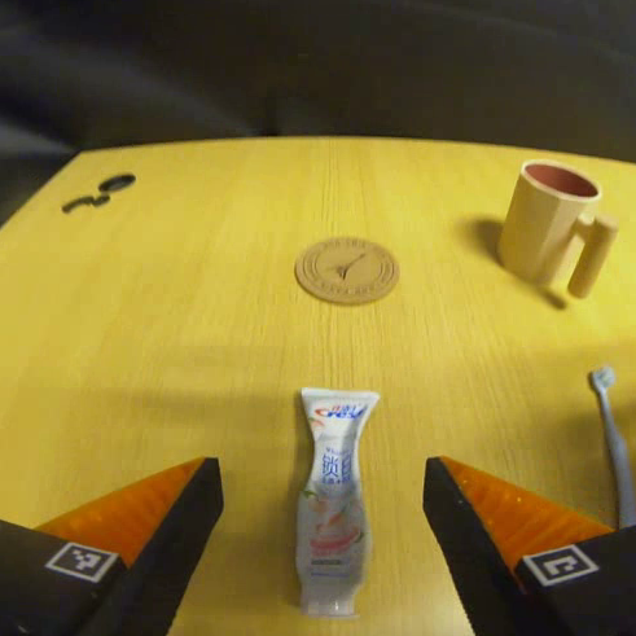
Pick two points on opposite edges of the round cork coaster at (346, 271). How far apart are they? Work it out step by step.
True span ≈ 9.3 cm
Opposite edges: (294, 271), (399, 271)
Apparent span = 399 - 294 = 105 px
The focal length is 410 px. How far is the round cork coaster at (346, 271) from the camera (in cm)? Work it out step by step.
Distance from the camera = focal length · true span / apparent span = 410 · 9.3 / 105 = 36.3 cm
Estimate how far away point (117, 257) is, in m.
0.377
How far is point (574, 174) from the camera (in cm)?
32.3
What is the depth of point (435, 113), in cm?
54.0
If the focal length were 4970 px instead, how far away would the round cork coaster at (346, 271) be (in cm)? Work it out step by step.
Distance from the camera = focal length · true span / apparent span = 4970 · 9.3 / 105 = 440.2 cm
